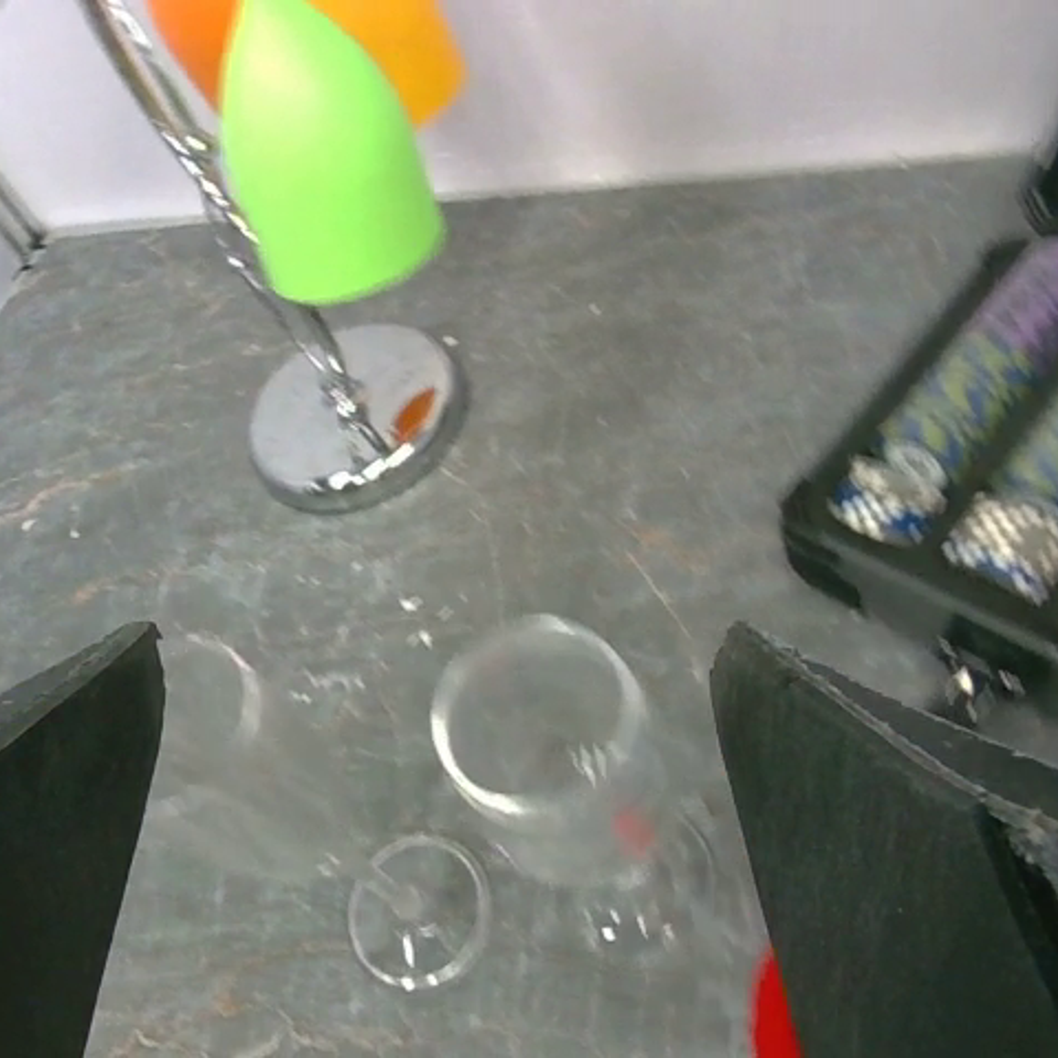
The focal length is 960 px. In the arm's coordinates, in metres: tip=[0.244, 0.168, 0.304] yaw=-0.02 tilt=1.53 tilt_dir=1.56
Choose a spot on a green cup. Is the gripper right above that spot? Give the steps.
Green cup: pixel (331, 188)
Spot straight below the gripper: (683, 1002)
Offset right in the picture: about -0.068 m
Offset up in the picture: about 0.253 m
Picture right, in the arm's axes = (cos(yaw), sin(yaw)) = (cos(-0.02), sin(-0.02)) = (1.000, -0.020)
Picture up, in the arm's axes = (-sin(yaw), cos(yaw)) = (0.020, 1.000)
Move = offset right * picture right + offset up * picture up = -0.068 * (1.000, -0.020) + 0.253 * (0.020, 1.000) = (-0.063, 0.254) m
New position = tip + move = (0.244, 0.168) + (-0.063, 0.254) = (0.181, 0.422) m
Length of the move = sqrt((-0.063)^2 + 0.254^2) = 0.262 m
Lined up (within 0.02 m)? 0.262 >= 0.02, so no
